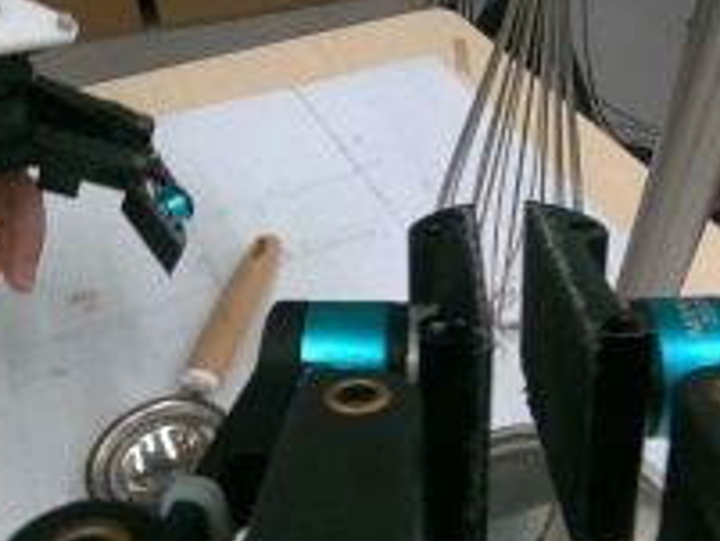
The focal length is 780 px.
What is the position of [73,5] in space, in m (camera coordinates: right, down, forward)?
(-0.708, -0.661, 1.963)

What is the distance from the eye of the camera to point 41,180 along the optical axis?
35.9 cm

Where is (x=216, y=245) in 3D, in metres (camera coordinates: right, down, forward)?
(-0.093, -0.017, 0.521)

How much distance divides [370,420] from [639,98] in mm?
1974

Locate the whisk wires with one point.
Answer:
(514, 120)

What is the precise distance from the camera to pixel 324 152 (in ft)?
1.947

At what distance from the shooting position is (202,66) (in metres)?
0.726

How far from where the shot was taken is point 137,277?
501mm

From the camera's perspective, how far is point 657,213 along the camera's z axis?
0.208m

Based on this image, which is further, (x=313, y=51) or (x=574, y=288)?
(x=313, y=51)

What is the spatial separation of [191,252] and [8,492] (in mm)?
181

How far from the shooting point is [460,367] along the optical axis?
7.9cm

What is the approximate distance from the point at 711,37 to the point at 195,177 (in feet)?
1.487

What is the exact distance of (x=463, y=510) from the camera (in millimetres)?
82

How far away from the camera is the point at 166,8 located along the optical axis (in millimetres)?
2042

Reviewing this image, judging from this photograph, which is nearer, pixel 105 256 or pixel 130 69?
pixel 105 256

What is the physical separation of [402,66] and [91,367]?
384 mm

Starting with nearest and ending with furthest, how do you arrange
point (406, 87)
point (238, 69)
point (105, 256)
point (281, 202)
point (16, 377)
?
point (16, 377) < point (105, 256) < point (281, 202) < point (406, 87) < point (238, 69)
